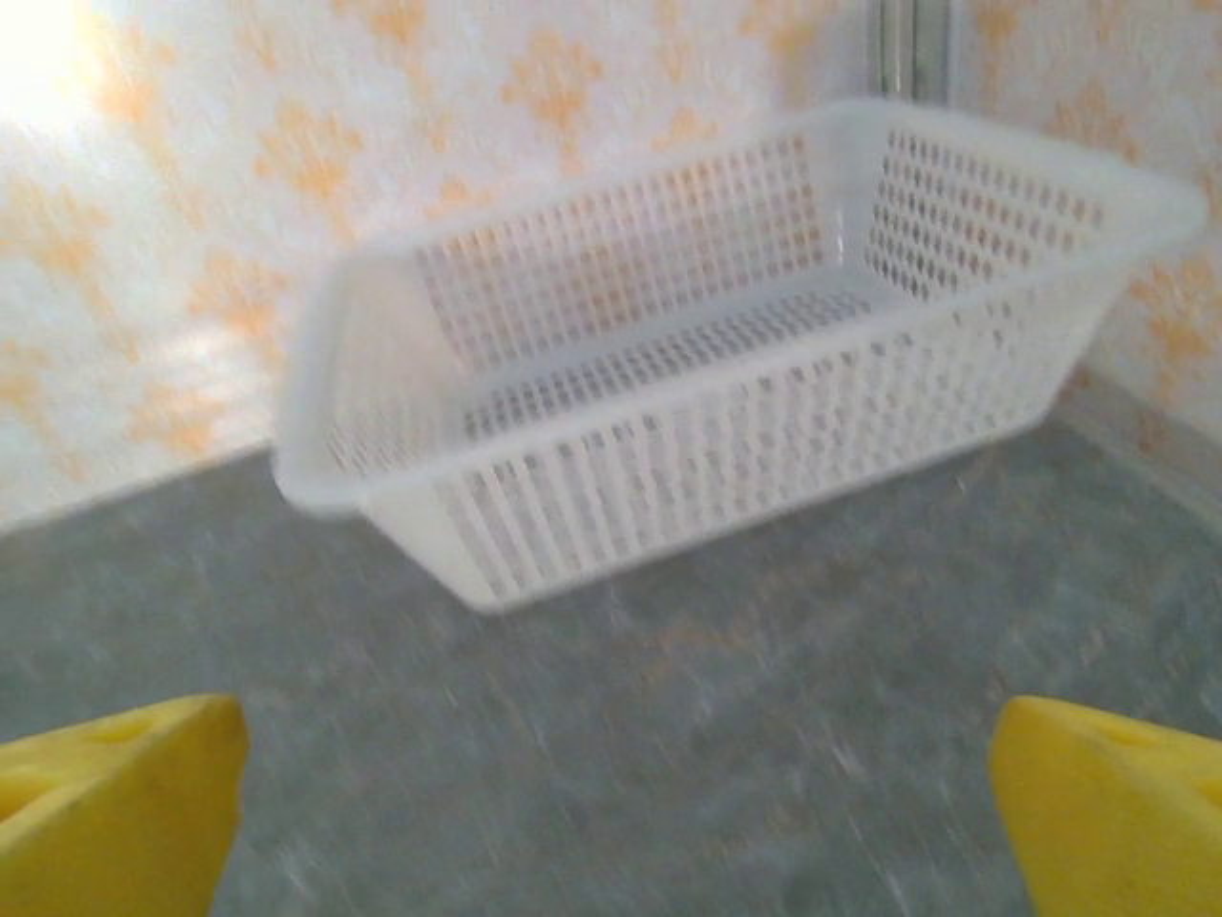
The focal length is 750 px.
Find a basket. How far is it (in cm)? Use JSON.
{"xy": [707, 383], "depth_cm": 23.9}
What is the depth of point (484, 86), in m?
0.415
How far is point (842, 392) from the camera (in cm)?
26.9
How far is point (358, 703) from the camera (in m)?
0.300
